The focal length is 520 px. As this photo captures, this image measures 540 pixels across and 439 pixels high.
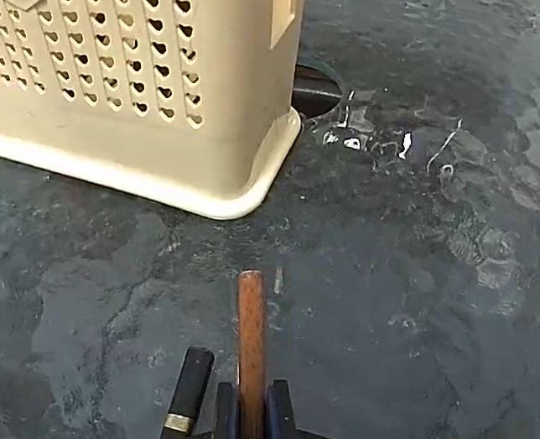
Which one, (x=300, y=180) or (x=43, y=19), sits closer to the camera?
(x=43, y=19)

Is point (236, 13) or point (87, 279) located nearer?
point (236, 13)

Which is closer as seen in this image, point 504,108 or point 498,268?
point 498,268

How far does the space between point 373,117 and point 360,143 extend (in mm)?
18

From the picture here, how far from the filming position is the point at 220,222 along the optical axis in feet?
0.557

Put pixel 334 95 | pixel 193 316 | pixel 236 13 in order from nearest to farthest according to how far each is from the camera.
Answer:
pixel 236 13 → pixel 193 316 → pixel 334 95

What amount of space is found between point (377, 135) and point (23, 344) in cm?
14.9

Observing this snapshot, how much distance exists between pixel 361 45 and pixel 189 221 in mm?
138

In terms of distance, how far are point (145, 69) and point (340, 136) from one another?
0.295 feet

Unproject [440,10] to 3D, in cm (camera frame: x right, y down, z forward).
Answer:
(10.4, -12.8, 28.5)

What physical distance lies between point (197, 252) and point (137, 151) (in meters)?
0.038

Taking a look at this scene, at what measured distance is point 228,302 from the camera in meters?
0.150

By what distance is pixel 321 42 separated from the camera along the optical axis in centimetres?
24.8

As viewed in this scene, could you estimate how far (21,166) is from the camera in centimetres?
18.7

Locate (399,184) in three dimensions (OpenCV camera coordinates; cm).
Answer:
(4.7, -1.3, 18.4)

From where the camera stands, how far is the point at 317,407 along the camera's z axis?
0.129m

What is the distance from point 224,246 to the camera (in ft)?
0.536

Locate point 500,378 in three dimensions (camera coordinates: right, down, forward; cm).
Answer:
(6.8, 4.5, 13.5)

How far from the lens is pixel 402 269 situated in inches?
6.27

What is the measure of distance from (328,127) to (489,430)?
0.128 meters

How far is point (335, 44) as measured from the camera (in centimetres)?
24.7

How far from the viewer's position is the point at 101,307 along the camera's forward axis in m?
0.147

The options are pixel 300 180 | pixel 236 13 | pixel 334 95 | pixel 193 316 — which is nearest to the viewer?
pixel 236 13
